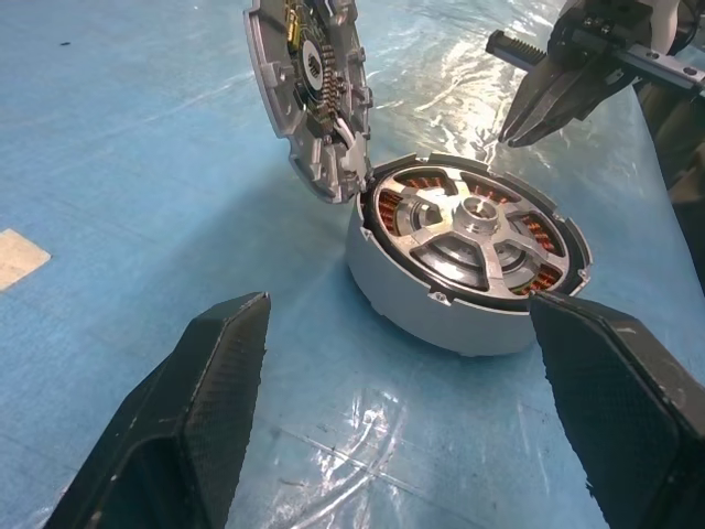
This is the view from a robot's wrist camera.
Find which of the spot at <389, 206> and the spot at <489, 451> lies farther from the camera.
spot at <389, 206>
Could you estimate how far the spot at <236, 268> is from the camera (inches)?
7.0
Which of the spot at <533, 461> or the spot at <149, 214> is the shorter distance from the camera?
spot at <533, 461>
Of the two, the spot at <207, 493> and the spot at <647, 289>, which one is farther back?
spot at <647, 289>
